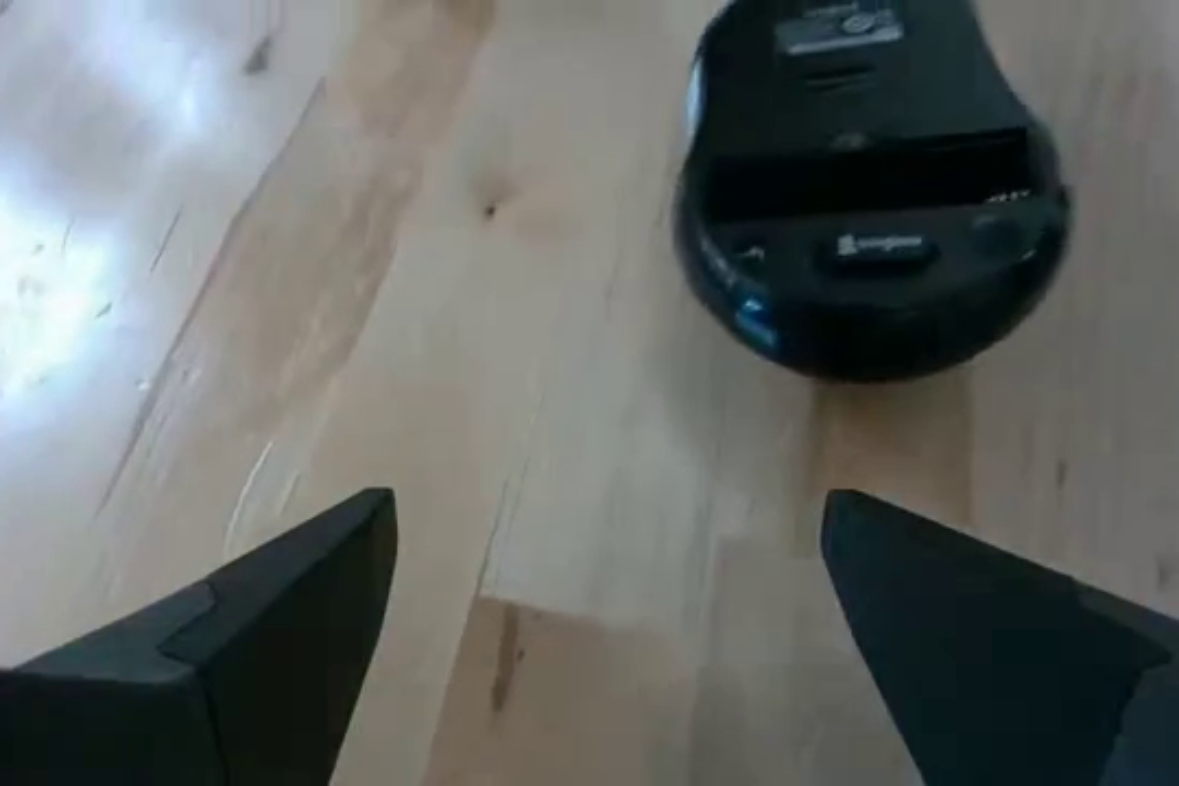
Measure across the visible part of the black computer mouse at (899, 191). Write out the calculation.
Real size ≈ 6.3 cm
Edge pixels: (680, 191), (1066, 191)
Size in the image = 1066 − 680 = 386 px
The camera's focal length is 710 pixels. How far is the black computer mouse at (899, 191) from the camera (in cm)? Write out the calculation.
Distance = focal length × real size / size in the image = 710 × 6.3 / 386 = 11.6 cm
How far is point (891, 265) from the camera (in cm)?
11.4
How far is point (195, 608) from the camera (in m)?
0.07
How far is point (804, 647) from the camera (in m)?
0.12
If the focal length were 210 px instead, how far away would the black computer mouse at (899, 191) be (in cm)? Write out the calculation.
Distance = focal length × real size / size in the image = 210 × 6.3 / 386 = 3.4 cm
